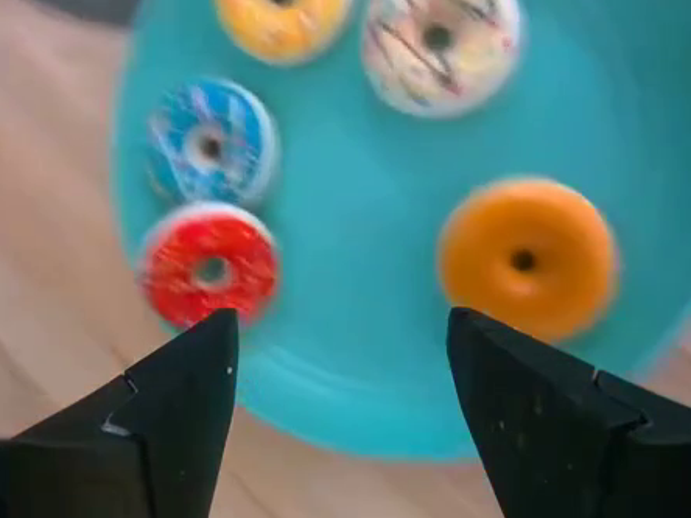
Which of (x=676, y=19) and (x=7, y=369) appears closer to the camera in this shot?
(x=676, y=19)

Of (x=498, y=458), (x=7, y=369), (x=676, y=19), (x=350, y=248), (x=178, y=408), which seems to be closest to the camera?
(x=178, y=408)

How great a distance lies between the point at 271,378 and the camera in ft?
0.599

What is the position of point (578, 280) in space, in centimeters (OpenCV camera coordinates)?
(6.3, 0.6, 14.4)

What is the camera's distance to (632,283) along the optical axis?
0.150 m

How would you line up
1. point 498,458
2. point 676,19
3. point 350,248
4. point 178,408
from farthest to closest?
point 350,248 → point 676,19 → point 498,458 → point 178,408

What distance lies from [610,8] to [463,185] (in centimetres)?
6.3

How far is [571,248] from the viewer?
14.3 centimetres

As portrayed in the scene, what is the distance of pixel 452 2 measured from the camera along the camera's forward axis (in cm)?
14.6

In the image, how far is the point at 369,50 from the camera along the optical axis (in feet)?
0.510

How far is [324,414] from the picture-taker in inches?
6.94

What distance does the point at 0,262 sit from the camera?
0.232 metres

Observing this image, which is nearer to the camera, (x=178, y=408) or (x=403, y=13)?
(x=178, y=408)

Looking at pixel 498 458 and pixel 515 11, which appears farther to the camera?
pixel 515 11

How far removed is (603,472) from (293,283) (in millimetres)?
131

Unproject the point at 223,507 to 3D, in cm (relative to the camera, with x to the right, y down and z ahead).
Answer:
(-5.2, 10.5, 21.0)

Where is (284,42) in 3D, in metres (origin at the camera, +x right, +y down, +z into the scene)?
(-0.020, -0.070, 0.161)

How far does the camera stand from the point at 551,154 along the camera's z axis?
0.521ft

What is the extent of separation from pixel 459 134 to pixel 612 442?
120 mm

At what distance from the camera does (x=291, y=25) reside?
15.9 cm

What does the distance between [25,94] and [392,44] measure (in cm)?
17.5

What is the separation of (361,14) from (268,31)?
3.2 centimetres

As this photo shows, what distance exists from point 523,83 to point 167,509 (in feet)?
0.493
